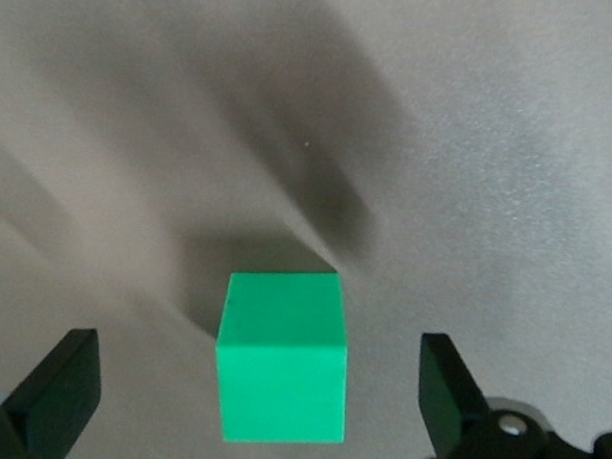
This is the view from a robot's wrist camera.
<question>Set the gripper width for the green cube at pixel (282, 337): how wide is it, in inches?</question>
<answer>1.3in.</answer>
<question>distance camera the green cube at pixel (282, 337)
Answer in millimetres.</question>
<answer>137mm.</answer>
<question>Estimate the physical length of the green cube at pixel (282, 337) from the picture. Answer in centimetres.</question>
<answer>4.5cm.</answer>
